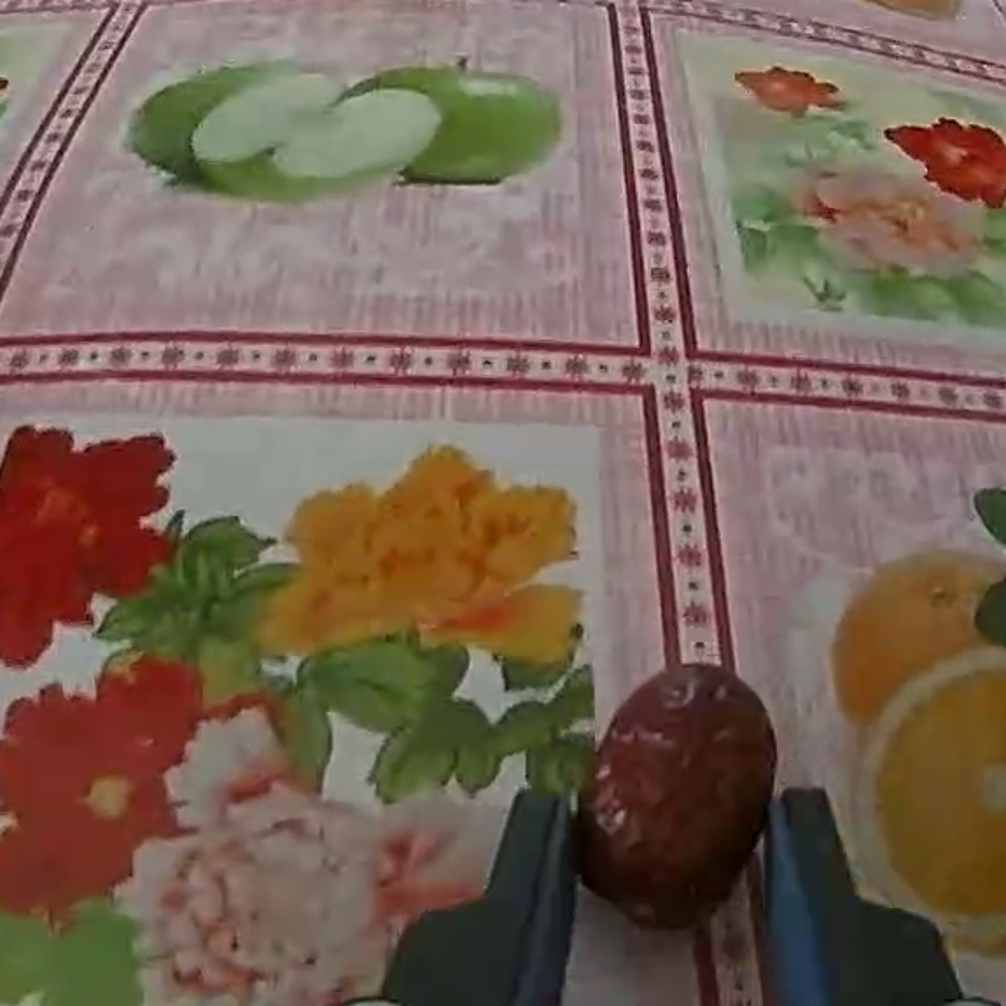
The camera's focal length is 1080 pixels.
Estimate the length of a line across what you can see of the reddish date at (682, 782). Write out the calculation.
Actual span ≈ 3.0 cm
Edge pixels: (619, 910), (736, 675)
Apparent span = sqrt((736 - 619)^2 + (910 - 675)^2) = 263 px
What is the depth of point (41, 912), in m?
0.110
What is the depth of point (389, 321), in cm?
16.9
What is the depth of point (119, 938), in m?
0.110
